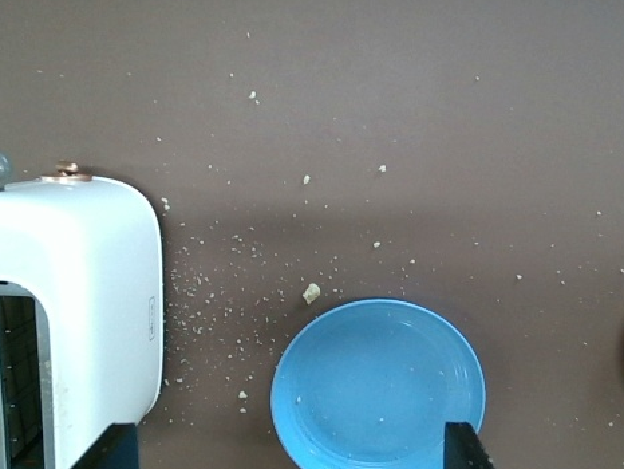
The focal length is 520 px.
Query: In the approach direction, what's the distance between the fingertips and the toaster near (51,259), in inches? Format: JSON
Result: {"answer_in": 6.0}
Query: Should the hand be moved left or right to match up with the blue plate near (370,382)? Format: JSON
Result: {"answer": "right"}
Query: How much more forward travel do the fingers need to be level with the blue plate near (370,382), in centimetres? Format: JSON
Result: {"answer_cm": 32.3}
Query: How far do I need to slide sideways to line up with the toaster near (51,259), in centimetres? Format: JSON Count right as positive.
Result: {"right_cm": -15.7}
